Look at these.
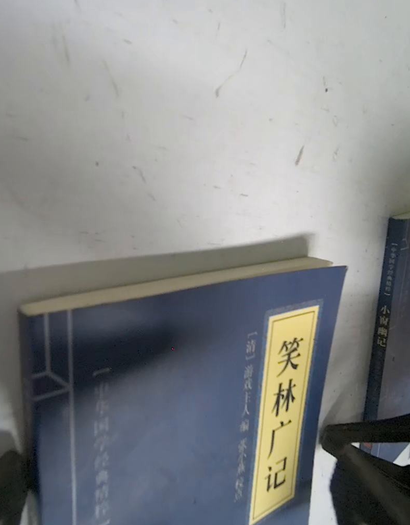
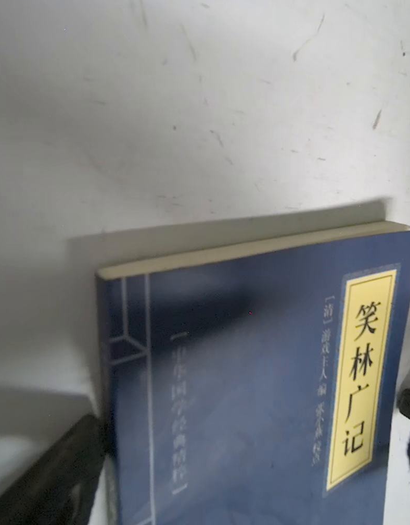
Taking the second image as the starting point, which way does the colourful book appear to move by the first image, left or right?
left
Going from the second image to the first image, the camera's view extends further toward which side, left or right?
right
